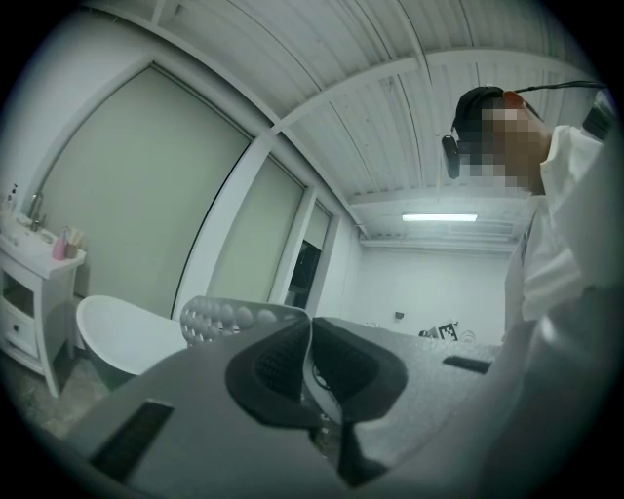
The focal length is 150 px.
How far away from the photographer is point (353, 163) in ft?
6.295

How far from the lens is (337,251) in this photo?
2.634 meters

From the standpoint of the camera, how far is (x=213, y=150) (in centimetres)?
117.6

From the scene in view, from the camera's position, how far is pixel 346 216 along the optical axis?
286.0 centimetres

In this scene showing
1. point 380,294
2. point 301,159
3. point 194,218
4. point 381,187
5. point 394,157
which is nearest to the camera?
point 194,218

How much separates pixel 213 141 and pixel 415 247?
12.157ft

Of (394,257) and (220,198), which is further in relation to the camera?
(394,257)

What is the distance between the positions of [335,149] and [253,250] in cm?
170.2

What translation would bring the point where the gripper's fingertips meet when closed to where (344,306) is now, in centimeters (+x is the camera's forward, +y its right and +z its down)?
(278.7, 68.5, 123.1)

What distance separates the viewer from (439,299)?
88.37 inches

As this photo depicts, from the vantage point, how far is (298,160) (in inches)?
72.54

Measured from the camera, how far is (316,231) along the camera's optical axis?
2496 millimetres

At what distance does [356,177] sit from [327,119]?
3.371ft

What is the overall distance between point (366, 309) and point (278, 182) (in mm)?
2935

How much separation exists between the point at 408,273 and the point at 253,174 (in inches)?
128.44

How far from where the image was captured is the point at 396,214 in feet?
8.282

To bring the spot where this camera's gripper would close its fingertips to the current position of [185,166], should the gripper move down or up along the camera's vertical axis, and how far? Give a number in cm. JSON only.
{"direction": "up", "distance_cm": 78.1}

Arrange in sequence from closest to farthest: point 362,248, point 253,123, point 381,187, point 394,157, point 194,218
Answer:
point 194,218
point 253,123
point 394,157
point 381,187
point 362,248

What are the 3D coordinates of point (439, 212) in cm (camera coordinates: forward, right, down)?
(181.9, 196.8, -49.8)

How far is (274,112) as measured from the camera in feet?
4.128

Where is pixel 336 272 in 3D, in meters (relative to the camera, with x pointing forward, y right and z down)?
(2.627, 0.462, 0.497)

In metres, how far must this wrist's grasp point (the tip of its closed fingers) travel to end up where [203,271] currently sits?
1.355

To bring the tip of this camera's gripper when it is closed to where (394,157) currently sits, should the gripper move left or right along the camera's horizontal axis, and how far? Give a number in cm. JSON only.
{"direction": "right", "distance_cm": 107.2}

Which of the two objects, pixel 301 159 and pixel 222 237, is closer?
pixel 222 237

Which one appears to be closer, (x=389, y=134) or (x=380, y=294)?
(x=389, y=134)

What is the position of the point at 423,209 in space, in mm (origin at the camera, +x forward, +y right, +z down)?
(2125, 1921, -621)

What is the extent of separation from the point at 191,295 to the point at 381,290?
3194mm
